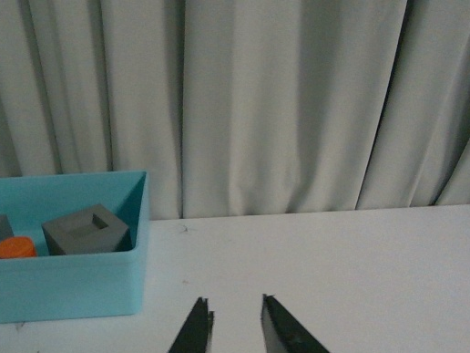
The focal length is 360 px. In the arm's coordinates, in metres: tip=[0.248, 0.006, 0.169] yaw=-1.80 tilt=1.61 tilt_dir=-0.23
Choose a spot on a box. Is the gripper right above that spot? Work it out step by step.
Box: pixel (27, 284)
Spot straight below the gripper: below the image
Gap right in the image ≈ -0.203 m
Gap up in the image ≈ 0.260 m
Image right, in the arm's axes = (cos(yaw), sin(yaw)) = (cos(-1.80), sin(-1.80)) = (-0.227, -0.974)
Image up, in the arm's axes = (-sin(yaw), cos(yaw)) = (0.974, -0.227)
Move = gap right * image right + gap up * image up = -0.203 * (-0.227, -0.974) + 0.260 * (0.974, -0.227) = (0.299, 0.139) m
Goal = tip + move = (0.248, 0.006) + (0.299, 0.139) = (0.547, 0.145) m
Distance to move = sqrt(0.299^2 + 0.139^2) = 0.330 m
Lined up (within 0.02 m)? 0.330 >= 0.02, so no
